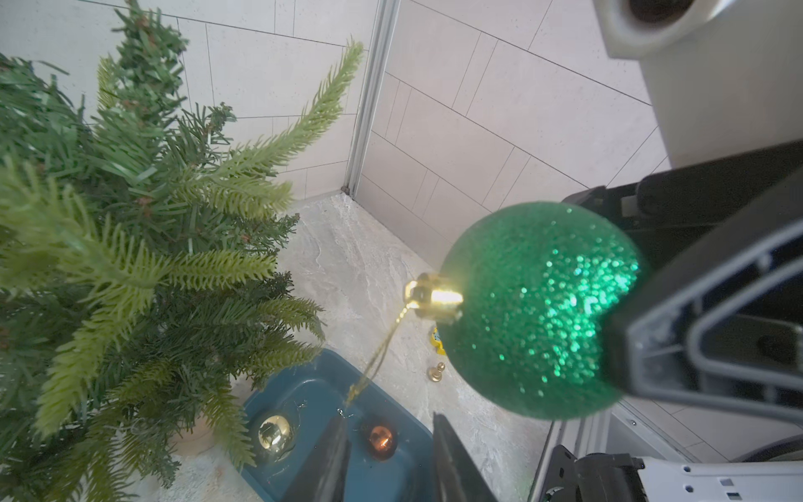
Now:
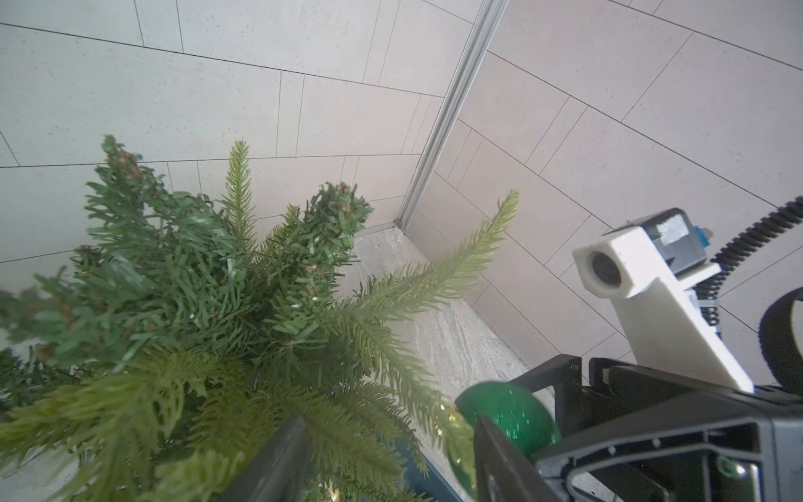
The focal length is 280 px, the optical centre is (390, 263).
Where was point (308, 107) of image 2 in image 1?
[217, 61]
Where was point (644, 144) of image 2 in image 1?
[549, 69]
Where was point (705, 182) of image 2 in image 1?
[601, 96]
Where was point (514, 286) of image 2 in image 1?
[459, 231]
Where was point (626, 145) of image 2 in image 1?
[535, 72]
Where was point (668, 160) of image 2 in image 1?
[570, 81]
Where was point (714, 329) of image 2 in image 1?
moved
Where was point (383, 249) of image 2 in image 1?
[330, 213]
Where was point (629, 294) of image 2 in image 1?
moved
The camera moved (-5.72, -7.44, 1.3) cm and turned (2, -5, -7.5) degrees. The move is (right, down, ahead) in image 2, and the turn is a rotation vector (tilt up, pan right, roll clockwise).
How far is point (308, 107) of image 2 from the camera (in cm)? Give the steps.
Same point in image 1: (217, 61)
Lens distortion: small, but non-square pixels can throw off triangulation
Depth by eye: about 46.5 cm
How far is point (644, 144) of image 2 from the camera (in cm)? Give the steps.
Same point in image 1: (549, 69)
Lens distortion: small, but non-square pixels can throw off triangulation
Depth by eye: about 44.7 cm
